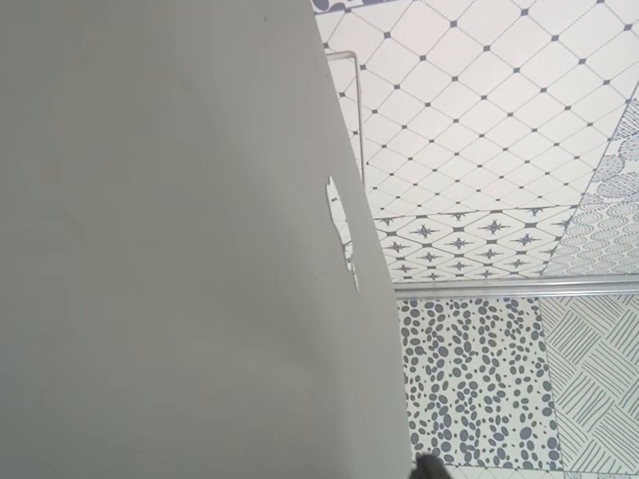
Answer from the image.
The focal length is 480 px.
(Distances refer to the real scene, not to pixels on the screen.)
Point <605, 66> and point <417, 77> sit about 0.169 m from each other.
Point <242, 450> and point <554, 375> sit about 1.059 m from each other.
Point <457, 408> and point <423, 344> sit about 0.140 m from each other.
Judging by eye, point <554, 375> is 0.981 m from the camera.
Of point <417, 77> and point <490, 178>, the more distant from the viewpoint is point <490, 178>.
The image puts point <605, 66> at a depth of 0.424 m.
